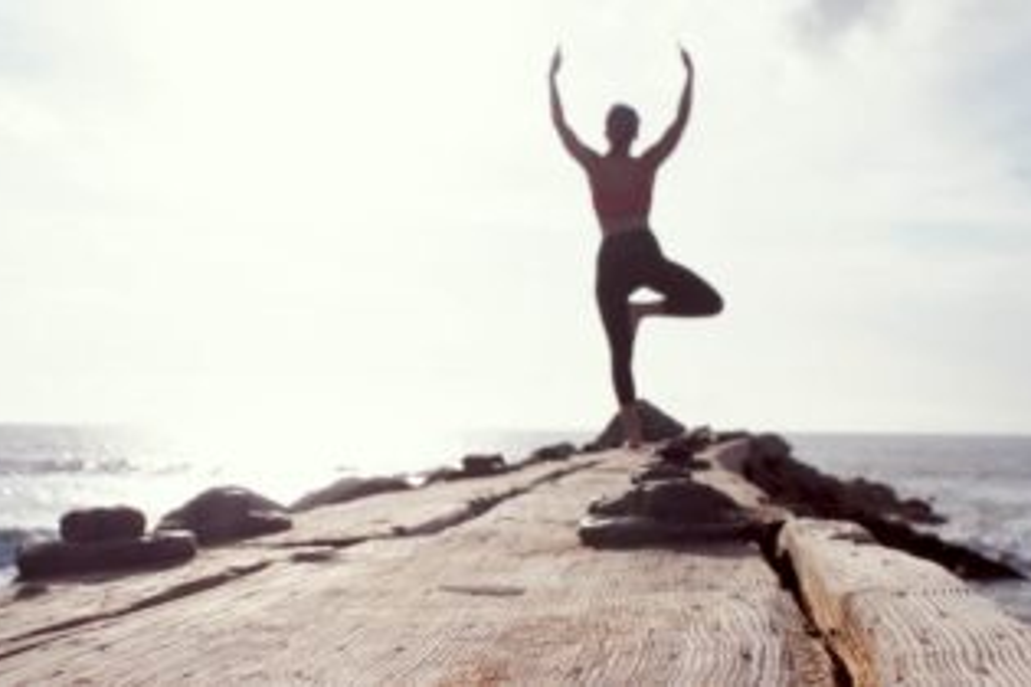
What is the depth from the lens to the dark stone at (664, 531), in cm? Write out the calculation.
Opposite edges: (575, 532), (750, 532)
Physical size across the view ~ 36.1 cm
Apparent size = 750 - 575 = 175 px
Focal length ~ 1620 px
Depth = focal length * physical size / apparent size = 1620 * 36.1 / 175 = 334.2 cm
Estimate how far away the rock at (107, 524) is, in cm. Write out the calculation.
Opposite edges: (57, 527), (147, 520)
Physical size across the view ~ 18.4 cm
Apparent size = sqrt((147 - 57)**2 + (527 - 520)**2) = 90 px
Depth = focal length * physical size / apparent size = 1620 * 18.4 / 90 = 331.2 cm
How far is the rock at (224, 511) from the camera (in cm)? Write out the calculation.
Opposite edges: (157, 528), (282, 504)
Physical size across the view ~ 31.4 cm
Apparent size = sqrt((282 - 157)**2 + (528 - 504)**2) = 127 px
Depth = focal length * physical size / apparent size = 1620 * 31.4 / 127 = 400.5 cm
